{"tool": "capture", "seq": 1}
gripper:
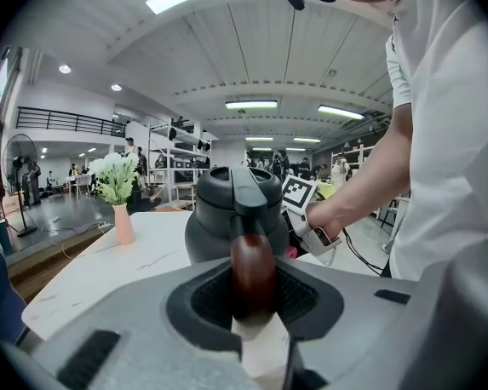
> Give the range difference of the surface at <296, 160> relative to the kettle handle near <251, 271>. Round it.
17ft.
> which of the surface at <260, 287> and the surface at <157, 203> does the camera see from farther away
The surface at <157, 203>.
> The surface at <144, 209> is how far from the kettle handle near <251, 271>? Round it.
8ft.
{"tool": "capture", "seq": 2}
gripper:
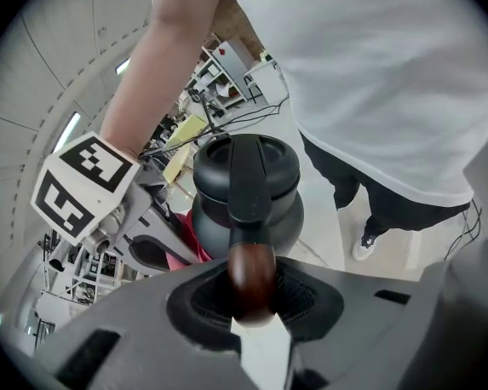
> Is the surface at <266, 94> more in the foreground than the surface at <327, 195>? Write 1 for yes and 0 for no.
0
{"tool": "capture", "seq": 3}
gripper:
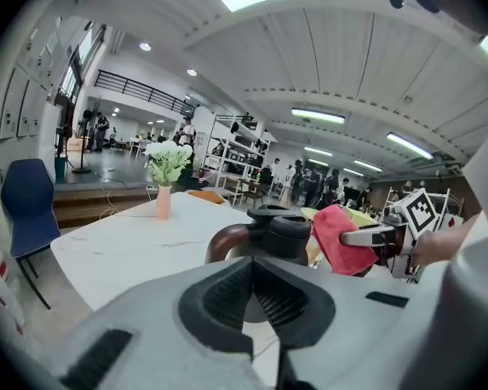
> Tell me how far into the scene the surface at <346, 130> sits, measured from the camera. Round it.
10ft.
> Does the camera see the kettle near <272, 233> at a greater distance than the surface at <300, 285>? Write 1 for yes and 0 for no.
1
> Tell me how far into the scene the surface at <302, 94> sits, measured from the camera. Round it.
7ft.
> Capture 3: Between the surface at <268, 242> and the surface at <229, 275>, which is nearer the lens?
The surface at <229, 275>.
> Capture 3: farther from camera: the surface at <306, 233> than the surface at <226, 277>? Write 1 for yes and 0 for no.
1
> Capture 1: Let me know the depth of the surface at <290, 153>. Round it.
17ft.
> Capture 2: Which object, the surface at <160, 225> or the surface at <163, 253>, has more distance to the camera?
The surface at <163, 253>.
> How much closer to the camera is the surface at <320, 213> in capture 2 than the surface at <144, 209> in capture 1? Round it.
6ft.
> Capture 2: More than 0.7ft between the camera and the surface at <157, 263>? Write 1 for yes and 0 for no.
0
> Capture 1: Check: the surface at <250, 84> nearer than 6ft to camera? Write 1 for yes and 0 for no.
0
